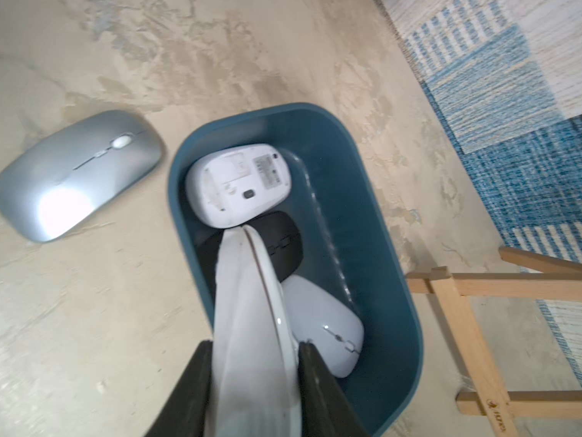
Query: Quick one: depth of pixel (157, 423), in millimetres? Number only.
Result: 58
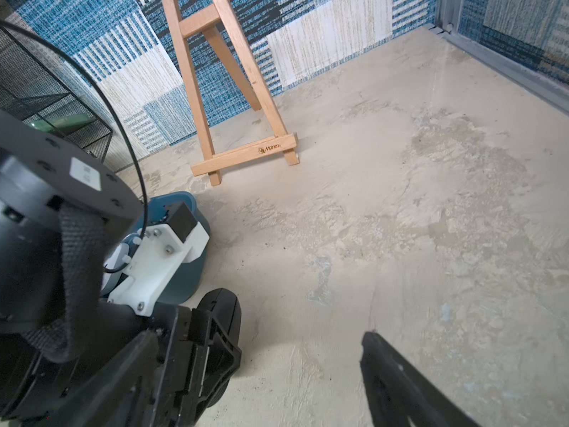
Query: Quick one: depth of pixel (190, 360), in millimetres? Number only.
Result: 162
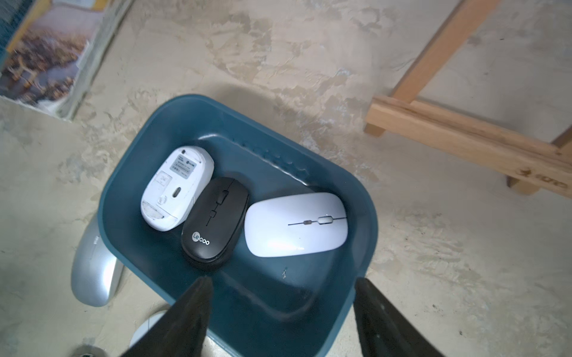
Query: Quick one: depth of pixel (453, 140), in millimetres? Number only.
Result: 179
